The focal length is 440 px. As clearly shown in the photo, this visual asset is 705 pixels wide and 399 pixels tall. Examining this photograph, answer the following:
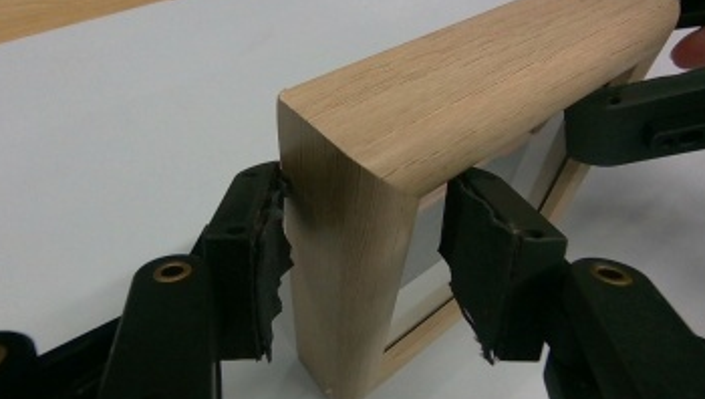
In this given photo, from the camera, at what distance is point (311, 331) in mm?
138

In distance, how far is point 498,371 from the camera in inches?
7.12

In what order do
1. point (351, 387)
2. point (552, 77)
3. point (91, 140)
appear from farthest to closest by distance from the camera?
point (91, 140), point (351, 387), point (552, 77)

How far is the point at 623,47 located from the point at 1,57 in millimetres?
309

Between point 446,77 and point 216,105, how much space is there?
183 millimetres

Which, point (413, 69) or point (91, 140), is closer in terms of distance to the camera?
point (413, 69)

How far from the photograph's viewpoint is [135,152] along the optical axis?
216 mm

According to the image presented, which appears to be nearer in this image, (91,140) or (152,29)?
(91,140)

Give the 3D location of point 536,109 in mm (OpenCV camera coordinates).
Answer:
(39, -19, 94)

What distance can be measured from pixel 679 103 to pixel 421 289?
8.6 centimetres

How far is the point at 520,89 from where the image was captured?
9.1 centimetres

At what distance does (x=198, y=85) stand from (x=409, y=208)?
209 millimetres

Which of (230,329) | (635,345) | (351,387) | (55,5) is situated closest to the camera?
(635,345)

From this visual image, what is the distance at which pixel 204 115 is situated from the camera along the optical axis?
0.237m

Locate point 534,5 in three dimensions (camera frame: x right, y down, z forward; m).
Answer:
(0.048, -0.052, 0.117)

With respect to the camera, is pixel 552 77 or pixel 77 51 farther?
pixel 77 51

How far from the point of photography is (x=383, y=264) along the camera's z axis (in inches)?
3.65

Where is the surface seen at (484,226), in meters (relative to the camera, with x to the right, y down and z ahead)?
(0.023, 0.005, 0.078)

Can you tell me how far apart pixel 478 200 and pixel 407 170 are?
0.56 inches

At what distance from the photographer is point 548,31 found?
0.106 m

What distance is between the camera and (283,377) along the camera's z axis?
16.7cm

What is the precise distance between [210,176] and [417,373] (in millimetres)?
132

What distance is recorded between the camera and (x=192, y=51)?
0.875ft
